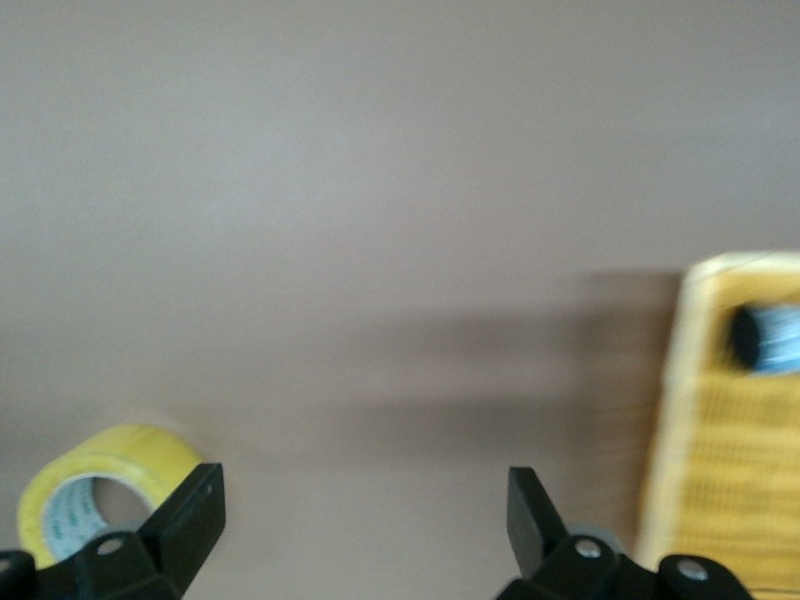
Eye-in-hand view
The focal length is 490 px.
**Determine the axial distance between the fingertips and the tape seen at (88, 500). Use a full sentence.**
The remaining forward travel before the fingers are even with the tape seen at (88, 500) is 18.9 centimeters.

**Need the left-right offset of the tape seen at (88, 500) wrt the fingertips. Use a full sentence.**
To line the gripper up with the tape seen at (88, 500), it needs to move 22.6 centimeters left.

